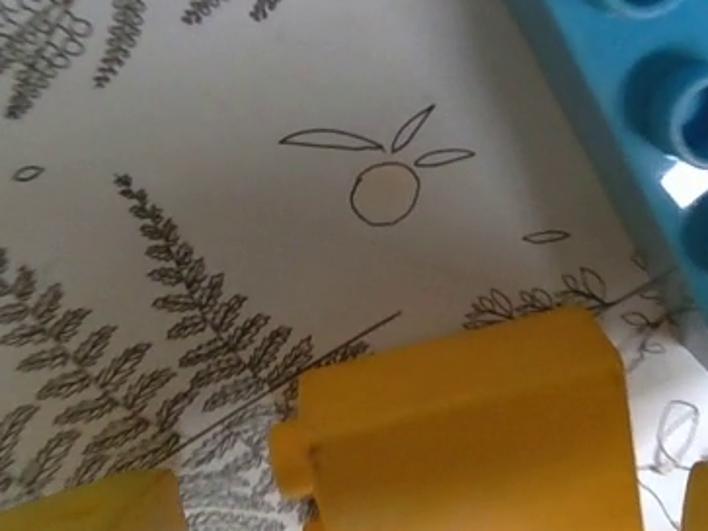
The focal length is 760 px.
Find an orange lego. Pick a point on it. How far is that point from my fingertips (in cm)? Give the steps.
Where the fingertips would meet: pixel (434, 500), depth ~ 9.4 cm
Orange lego: pixel (463, 463), depth ~ 8.9 cm
Ahead = object depth - fingertip depth = 8.9 - 9.4 = -0.5 cm
Right of the fingertips ~ 0.3 cm
Down from the fingertips ~ -0.6 cm
Total distance = sqrt(ahead**2 + right**2 + down**2) = sqrt((-0.5)**2 + 0.3**2 + (-0.6)**2) = 0.8 cm
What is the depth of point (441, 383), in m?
0.09
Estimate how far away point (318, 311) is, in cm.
9.7
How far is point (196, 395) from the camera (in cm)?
9.8
